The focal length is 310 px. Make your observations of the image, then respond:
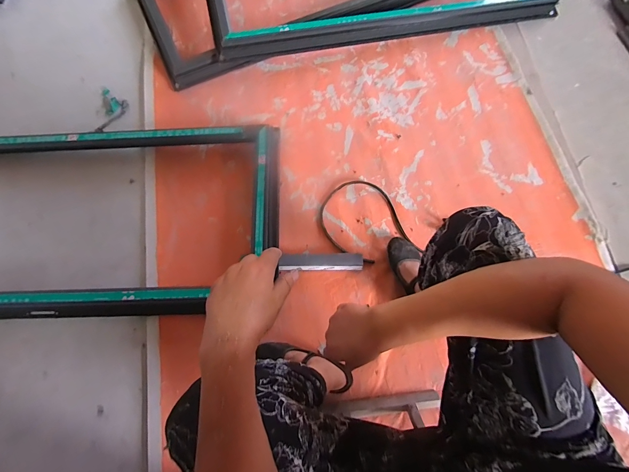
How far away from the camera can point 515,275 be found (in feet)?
1.10

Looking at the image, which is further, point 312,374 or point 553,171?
point 553,171

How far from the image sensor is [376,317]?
388 mm

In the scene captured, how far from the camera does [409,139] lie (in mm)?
1055

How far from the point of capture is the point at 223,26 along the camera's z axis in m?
1.05

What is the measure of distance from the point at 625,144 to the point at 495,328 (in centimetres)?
119.6

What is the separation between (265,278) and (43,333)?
875 millimetres

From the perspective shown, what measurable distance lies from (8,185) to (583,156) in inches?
74.31

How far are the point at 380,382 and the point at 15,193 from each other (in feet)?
4.16

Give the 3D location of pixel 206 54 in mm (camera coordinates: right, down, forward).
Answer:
(-377, -631, 1075)

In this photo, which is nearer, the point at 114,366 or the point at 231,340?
the point at 231,340

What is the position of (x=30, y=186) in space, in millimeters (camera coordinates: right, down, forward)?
(-923, -160, 1002)

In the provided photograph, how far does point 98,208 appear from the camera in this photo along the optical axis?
0.98 metres

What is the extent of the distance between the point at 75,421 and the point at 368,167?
1068 millimetres

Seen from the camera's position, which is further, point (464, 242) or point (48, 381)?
point (48, 381)

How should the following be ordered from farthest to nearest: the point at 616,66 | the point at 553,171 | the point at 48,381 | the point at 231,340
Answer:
1. the point at 616,66
2. the point at 553,171
3. the point at 48,381
4. the point at 231,340

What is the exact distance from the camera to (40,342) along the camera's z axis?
829mm

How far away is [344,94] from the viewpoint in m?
1.11

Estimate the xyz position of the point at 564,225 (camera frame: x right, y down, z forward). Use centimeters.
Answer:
(75.3, -3.3, 92.9)

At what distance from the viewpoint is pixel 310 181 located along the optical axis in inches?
39.47

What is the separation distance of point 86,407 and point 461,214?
0.99 m

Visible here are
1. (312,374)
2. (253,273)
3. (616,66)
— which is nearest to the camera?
(253,273)

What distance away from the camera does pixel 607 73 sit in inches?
45.71
